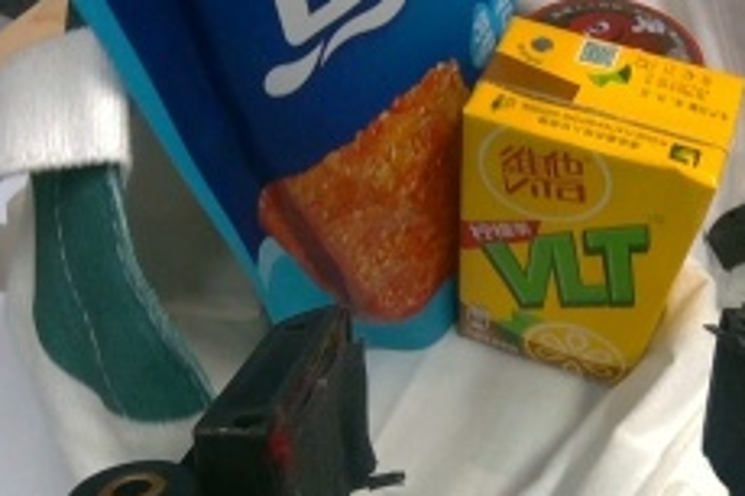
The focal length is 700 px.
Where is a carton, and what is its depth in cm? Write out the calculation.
Position in the image: (594, 205)
Edge pixels: (464, 168), (694, 236)
Size in pixels = sqrt((694 - 464)^2 + (236 - 168)^2) = 240 px
Actual size ≈ 6.1 cm
Depth = focal length * actual size / size in pixels = 700 * 6.1 / 240 = 17.8 cm
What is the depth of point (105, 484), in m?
0.069
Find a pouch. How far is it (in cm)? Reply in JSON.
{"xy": [319, 128], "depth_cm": 15.6}
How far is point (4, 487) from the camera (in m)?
0.230
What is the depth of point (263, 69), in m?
0.137
